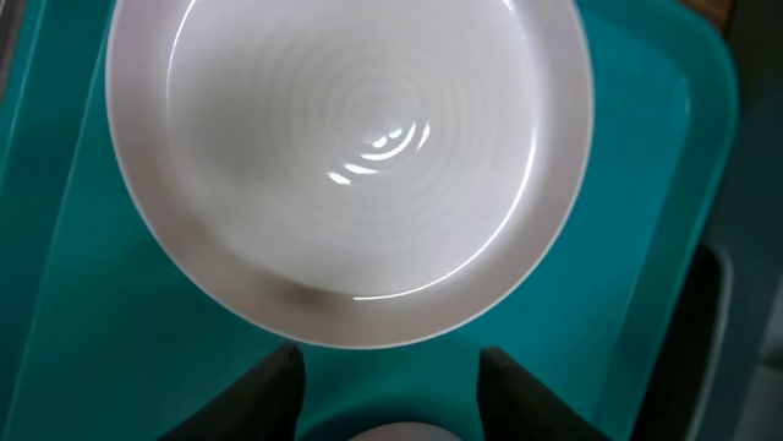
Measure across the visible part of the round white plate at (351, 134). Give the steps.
Physical span ≈ 19.5 cm
Edge pixels: (124, 173), (582, 173)
Apparent span = 582 - 124 = 458 px
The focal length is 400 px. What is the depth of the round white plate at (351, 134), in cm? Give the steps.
Distance from the camera = focal length * physical span / apparent span = 400 * 19.5 / 458 = 17.0 cm
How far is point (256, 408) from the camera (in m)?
0.065
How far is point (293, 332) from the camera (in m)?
0.161
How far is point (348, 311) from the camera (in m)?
0.175
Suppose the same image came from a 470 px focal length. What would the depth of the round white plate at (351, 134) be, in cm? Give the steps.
Distance from the camera = focal length * physical span / apparent span = 470 * 19.5 / 458 = 20.0 cm
